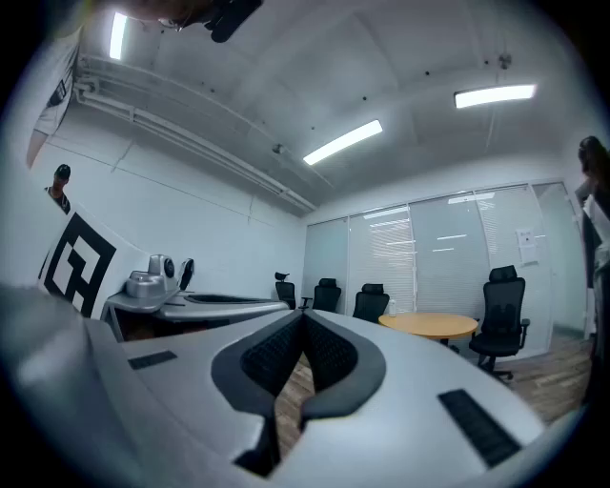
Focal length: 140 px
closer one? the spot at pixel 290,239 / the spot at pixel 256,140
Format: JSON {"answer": "spot at pixel 256,140"}
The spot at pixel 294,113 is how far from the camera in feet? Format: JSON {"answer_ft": 6.6}
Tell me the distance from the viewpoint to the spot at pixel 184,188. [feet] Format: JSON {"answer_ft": 5.9}
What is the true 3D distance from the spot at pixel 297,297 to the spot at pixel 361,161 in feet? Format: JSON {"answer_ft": 10.8}
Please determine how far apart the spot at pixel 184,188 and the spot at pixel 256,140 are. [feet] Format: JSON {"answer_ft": 4.9}
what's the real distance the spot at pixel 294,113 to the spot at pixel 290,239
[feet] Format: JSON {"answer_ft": 8.3}
